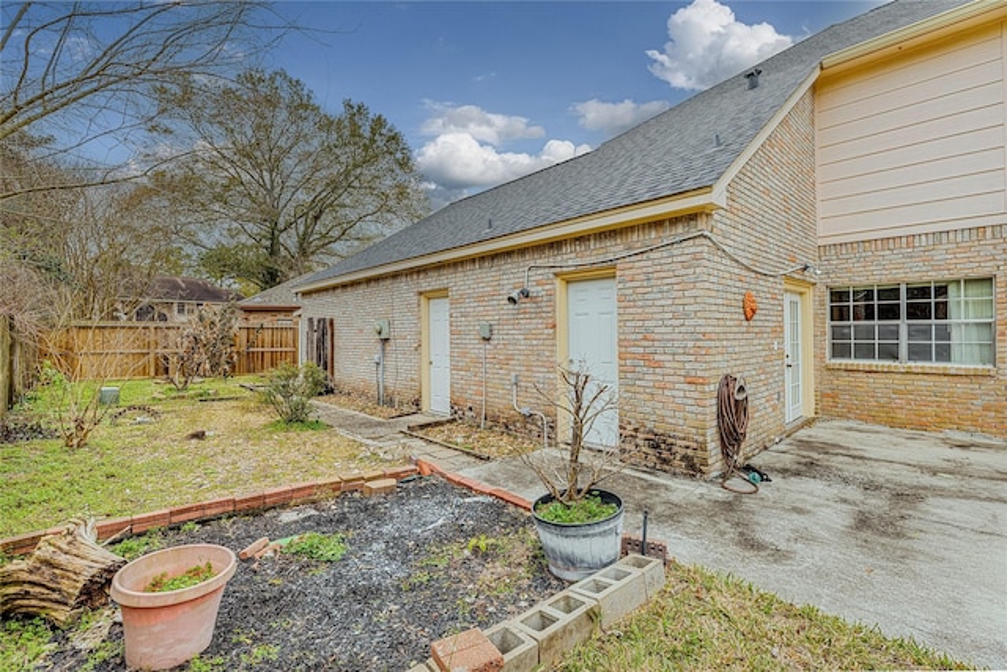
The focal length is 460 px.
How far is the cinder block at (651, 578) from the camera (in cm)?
256.4
